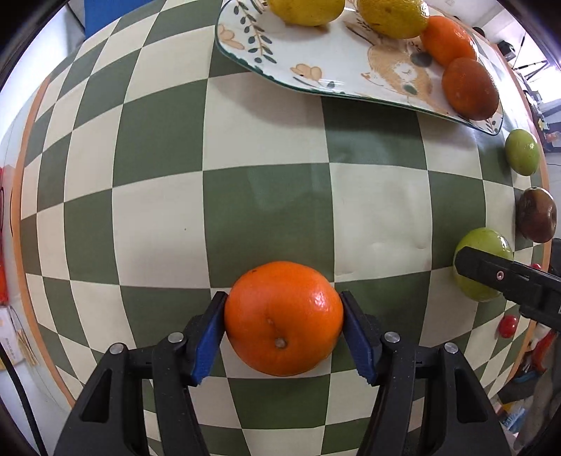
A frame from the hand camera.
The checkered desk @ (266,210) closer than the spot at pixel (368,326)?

nope

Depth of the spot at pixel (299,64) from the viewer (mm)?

110 mm

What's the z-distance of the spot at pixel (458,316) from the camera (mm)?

135 mm

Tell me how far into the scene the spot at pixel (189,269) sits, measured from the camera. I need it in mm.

127 mm

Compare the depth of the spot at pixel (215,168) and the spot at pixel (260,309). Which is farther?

the spot at pixel (215,168)

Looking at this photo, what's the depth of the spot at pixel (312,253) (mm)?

128 mm

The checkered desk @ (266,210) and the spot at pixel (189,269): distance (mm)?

62 mm

